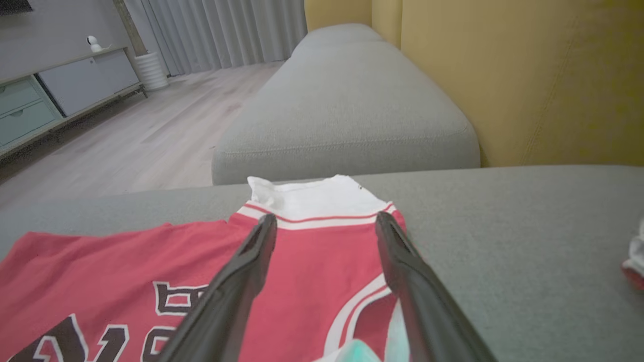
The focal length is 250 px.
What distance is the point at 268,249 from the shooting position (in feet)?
0.312

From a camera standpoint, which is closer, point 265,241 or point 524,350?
point 265,241

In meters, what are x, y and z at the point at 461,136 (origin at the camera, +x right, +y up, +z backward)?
(0.262, 0.123, -0.464)

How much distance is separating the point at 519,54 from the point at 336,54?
77.2 cm

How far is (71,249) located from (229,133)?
377 mm

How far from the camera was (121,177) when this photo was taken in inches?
48.71

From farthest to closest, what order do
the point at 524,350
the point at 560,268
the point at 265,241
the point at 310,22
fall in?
the point at 310,22 → the point at 560,268 → the point at 524,350 → the point at 265,241

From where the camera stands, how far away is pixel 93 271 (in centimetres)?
21.7

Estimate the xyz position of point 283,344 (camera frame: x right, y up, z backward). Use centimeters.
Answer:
(-2.3, -8.5, -14.6)

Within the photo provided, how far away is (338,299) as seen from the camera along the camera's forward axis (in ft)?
0.535

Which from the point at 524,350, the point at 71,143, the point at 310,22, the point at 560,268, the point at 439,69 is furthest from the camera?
the point at 310,22

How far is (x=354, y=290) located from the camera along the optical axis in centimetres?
16.7

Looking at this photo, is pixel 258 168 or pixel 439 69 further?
pixel 439 69

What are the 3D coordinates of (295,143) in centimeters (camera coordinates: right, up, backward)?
(-5.3, 11.5, -49.1)

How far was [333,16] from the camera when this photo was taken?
89.29 inches

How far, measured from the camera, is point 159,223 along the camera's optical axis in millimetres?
278

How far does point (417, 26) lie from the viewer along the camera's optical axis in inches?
36.69

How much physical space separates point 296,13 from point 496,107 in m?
3.341

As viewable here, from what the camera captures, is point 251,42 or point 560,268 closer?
point 560,268

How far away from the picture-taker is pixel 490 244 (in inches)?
7.74

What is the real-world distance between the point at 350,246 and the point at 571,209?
20.9 cm

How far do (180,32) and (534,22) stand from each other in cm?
395.4

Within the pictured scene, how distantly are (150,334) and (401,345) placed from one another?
162 millimetres
